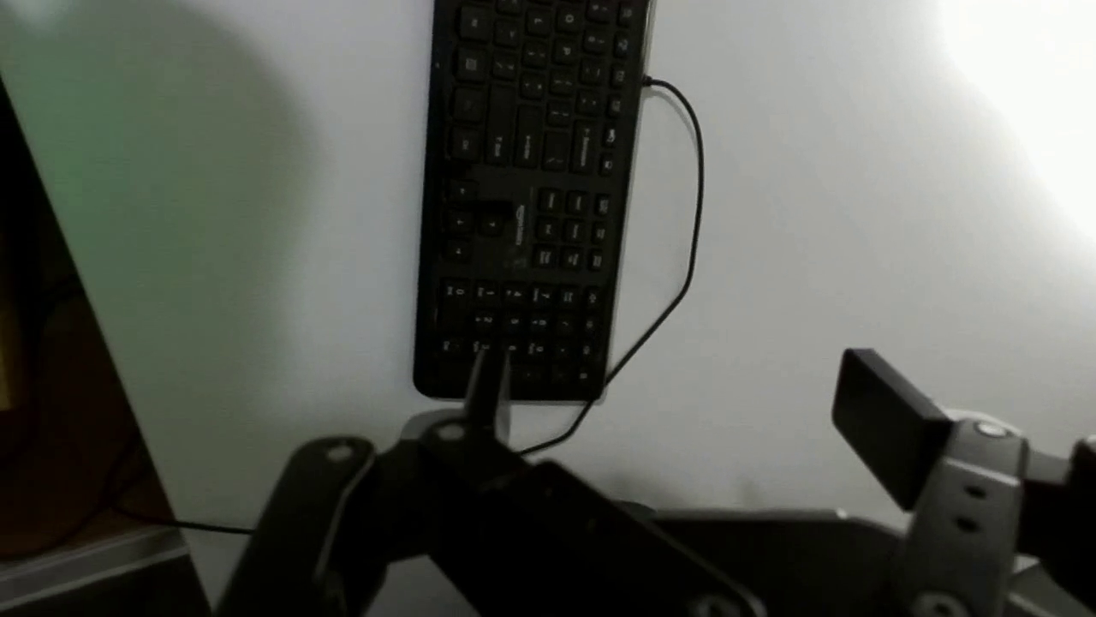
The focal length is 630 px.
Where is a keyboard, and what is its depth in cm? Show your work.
Pixel: (534, 58)
Edge pixels: (424, 190), (625, 204)
Size in pixels = √((625 − 424)² + (204 − 190)²) = 201 px
Physical size ≈ 13.5 cm
Depth = focal length × physical size ÷ size in pixels = 630 × 13.5 ÷ 201 = 42.3 cm
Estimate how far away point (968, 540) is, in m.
0.08
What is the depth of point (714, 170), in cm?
46.6
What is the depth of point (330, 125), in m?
0.38
